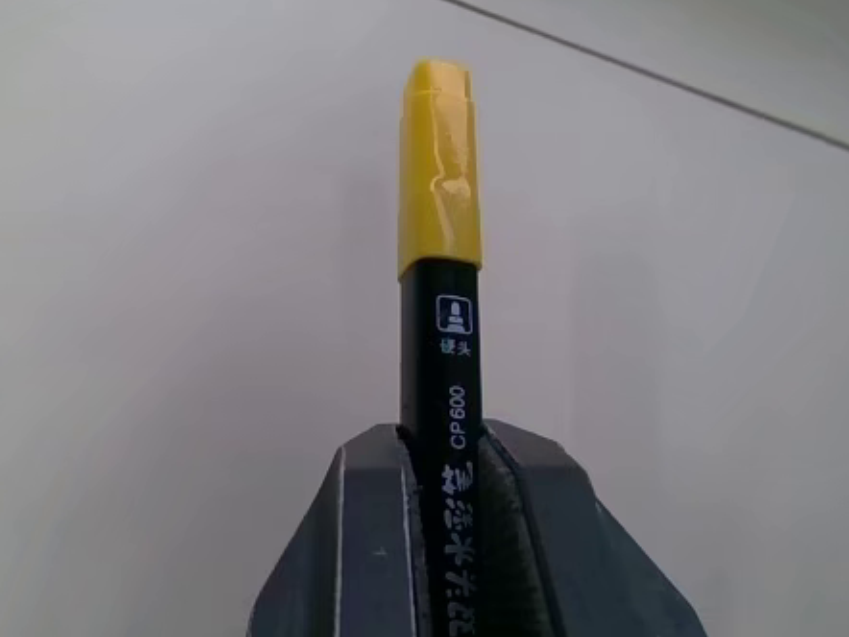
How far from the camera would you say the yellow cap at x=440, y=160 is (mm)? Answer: approximately 102 millimeters
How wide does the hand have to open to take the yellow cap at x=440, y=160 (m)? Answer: approximately 0.010 meters
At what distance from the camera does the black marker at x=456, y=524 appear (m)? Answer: approximately 0.085 meters
